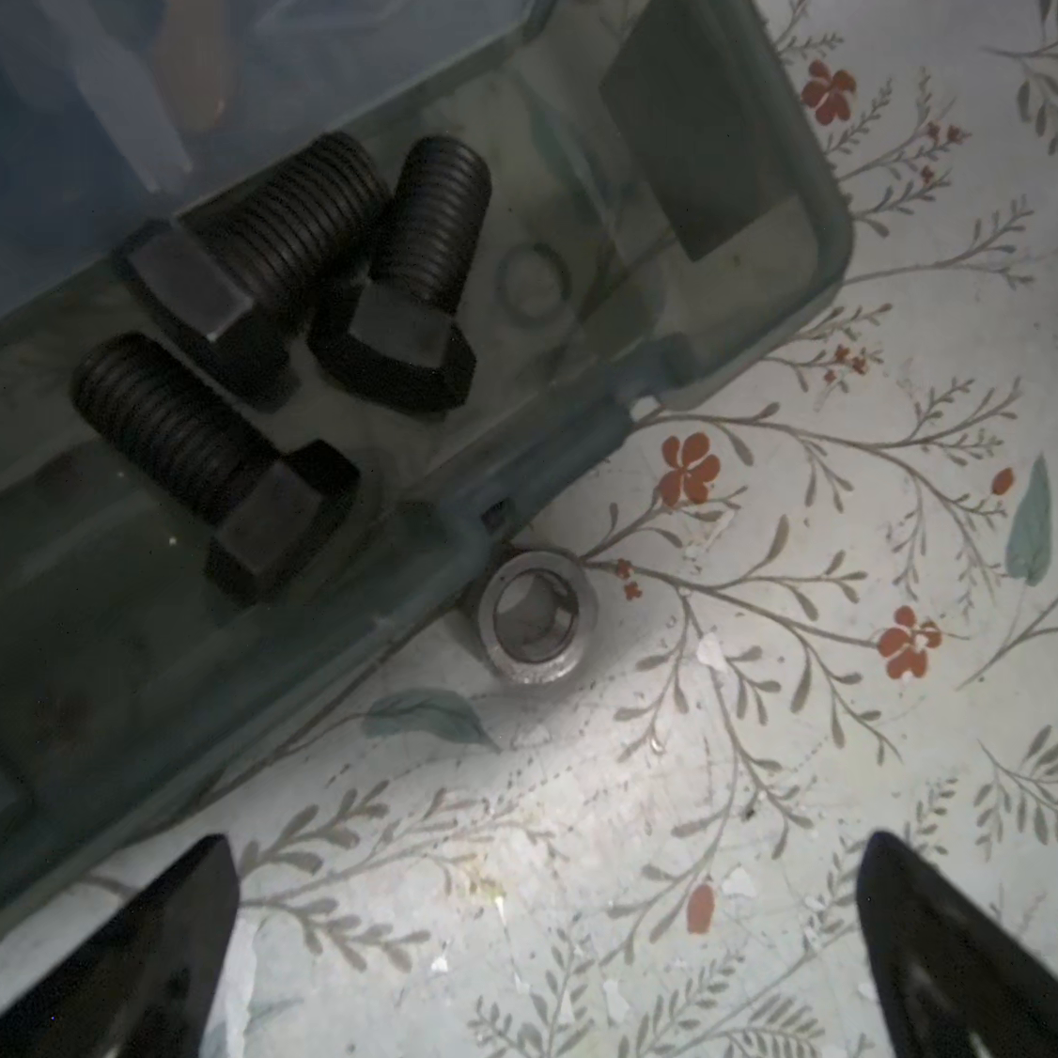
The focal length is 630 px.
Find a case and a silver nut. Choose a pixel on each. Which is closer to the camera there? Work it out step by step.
Case: at (829, 238), depth ~ 9.3 cm
Silver nut: at (535, 617), depth ~ 13.0 cm
Comparison: 9.3 < 13.0
Closer to the camera: case
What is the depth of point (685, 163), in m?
0.110
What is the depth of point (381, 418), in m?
0.119
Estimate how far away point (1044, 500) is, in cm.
17.4
